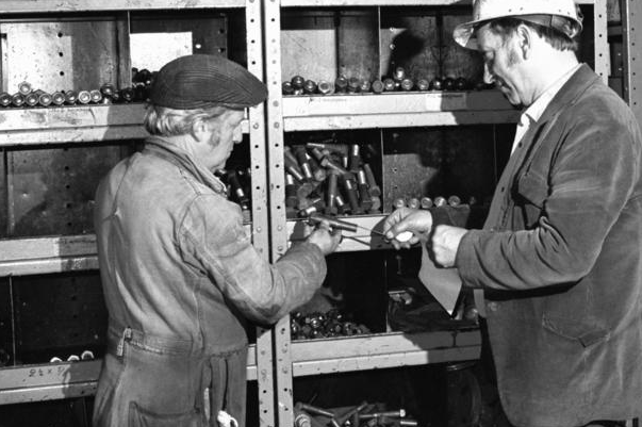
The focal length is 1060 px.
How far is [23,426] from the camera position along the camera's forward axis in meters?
4.09

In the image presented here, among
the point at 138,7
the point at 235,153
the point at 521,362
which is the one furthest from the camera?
the point at 235,153

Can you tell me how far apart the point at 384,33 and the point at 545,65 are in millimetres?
1683

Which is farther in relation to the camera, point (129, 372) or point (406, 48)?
point (406, 48)

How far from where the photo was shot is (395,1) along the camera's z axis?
3.50m

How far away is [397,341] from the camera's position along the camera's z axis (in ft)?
11.8

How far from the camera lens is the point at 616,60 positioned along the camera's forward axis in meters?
4.90

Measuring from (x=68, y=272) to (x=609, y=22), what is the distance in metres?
2.84

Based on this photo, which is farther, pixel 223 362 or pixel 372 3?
pixel 372 3

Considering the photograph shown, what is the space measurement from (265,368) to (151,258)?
982mm

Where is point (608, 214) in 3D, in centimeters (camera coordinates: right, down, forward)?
(67, 0, 244)

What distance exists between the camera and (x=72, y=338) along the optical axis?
4.12 m

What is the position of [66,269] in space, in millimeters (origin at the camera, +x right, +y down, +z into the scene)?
(-802, 179, 3406)

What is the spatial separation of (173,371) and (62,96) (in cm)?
121

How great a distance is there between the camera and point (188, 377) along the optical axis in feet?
8.81

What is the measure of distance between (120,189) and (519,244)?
99 cm

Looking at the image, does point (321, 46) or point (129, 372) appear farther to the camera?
point (321, 46)

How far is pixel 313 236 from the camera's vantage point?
300cm

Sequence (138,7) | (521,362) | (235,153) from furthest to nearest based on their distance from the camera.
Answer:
(235,153) > (138,7) > (521,362)

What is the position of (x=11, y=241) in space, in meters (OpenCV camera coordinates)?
(-0.97, 0.09, 3.39)

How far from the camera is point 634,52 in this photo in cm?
465

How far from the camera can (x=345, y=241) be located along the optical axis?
3481 mm

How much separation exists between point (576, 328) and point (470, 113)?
123 centimetres
